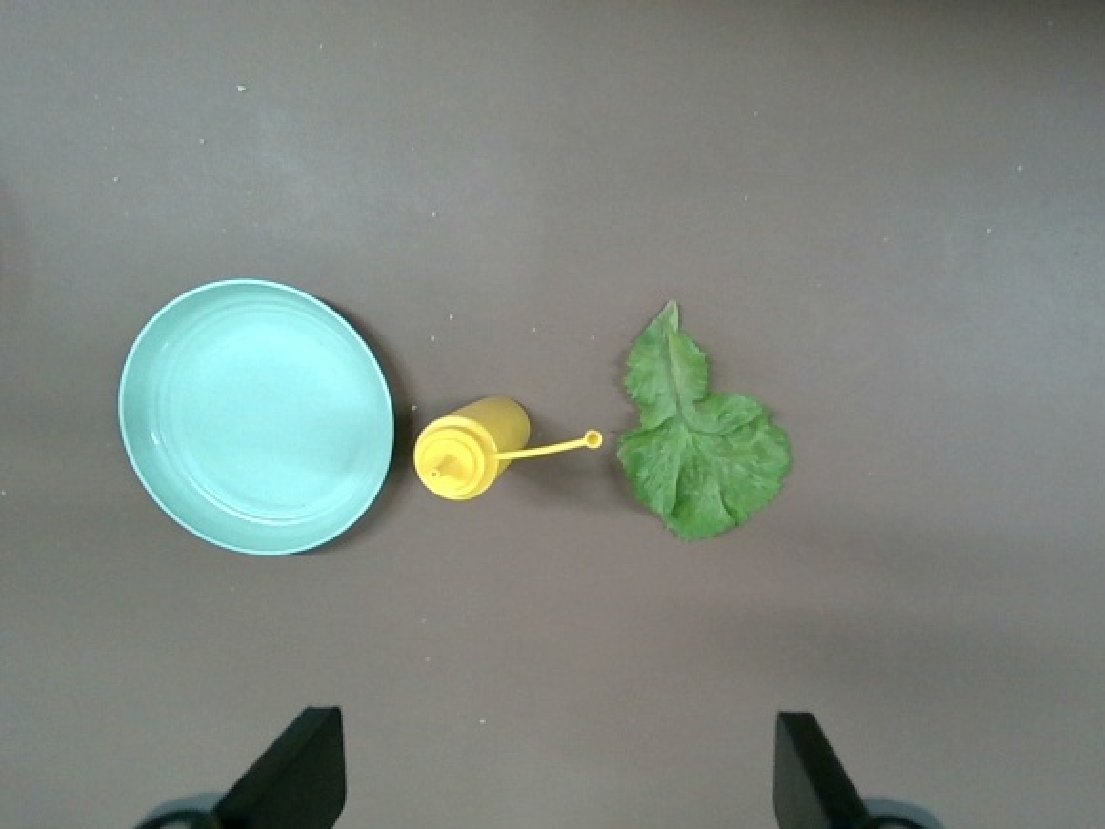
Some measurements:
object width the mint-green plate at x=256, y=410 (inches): 7.7
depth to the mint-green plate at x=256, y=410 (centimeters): 54.2
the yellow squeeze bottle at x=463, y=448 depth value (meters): 0.395
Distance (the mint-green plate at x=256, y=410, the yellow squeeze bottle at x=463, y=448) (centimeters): 23.7
